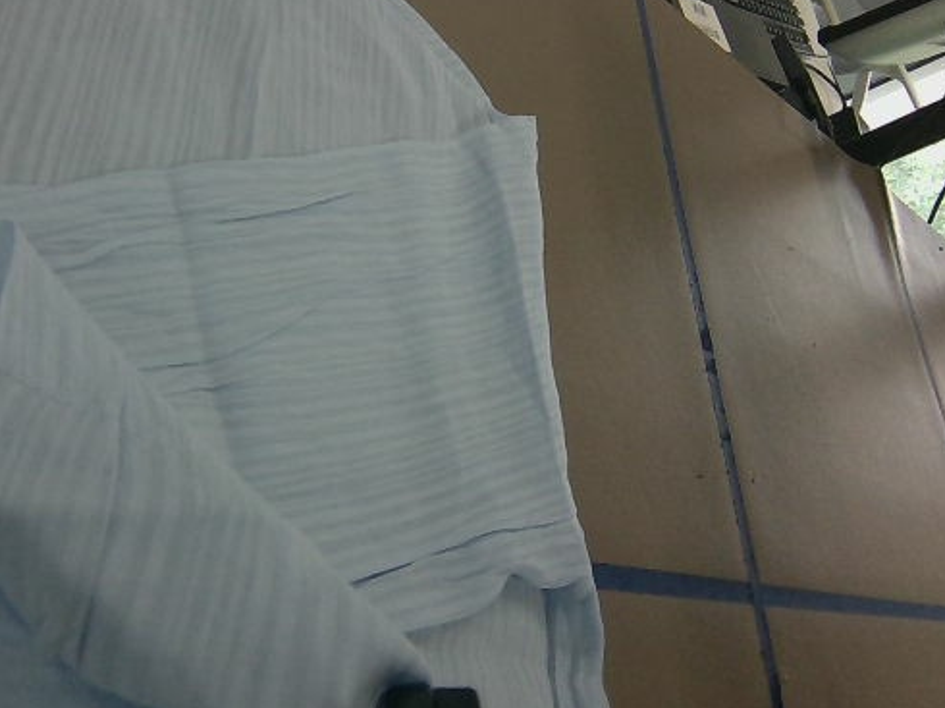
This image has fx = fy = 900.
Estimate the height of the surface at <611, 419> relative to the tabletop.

It's 0 mm up.

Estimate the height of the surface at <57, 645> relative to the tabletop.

It's 18 mm up.

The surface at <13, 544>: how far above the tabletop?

Its height is 20 mm.

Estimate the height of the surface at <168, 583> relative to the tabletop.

Its height is 43 mm.

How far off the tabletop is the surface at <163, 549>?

It's 42 mm up.

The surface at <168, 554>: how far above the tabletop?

Its height is 43 mm.

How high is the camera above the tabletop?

The camera is at 213 mm.

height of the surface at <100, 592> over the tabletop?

It's 32 mm up.

